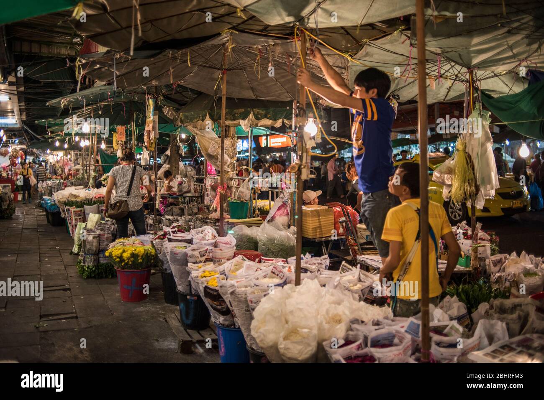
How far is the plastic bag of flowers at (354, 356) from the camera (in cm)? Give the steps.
Opposite edges: (331, 357), (374, 356)
Physical size ≈ 27.7 cm
Size in pixels = √((374 − 331)² + (357 − 356)²) = 43 px
Focal length ≈ 420 px
Depth = focal length × physical size / size in pixels = 420 × 27.7 / 43 = 270.6 cm
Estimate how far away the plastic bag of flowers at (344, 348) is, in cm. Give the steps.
Opposite edges: (326, 353), (364, 337)
Physical size ≈ 27.5 cm
Size in pixels = √((364 − 326)² + (353 − 337)²) = 41 px
Depth = focal length × physical size / size in pixels = 420 × 27.5 / 41 = 281.7 cm
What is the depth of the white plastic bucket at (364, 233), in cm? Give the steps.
Opposite edges: (360, 223), (365, 241)
Physical size ≈ 32.7 cm
Size in pixels = √((365 − 360)² + (241 − 223)²) = 19 px
Depth = focal length × physical size / size in pixels = 420 × 32.7 / 19 = 722.8 cm
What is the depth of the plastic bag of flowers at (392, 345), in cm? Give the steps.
Opposite edges: (367, 345), (412, 345)
Physical size ≈ 29.5 cm
Size in pixels = 412 − 367 = 45 px
Depth = focal length × physical size / size in pixels = 420 × 29.5 / 45 = 275.3 cm
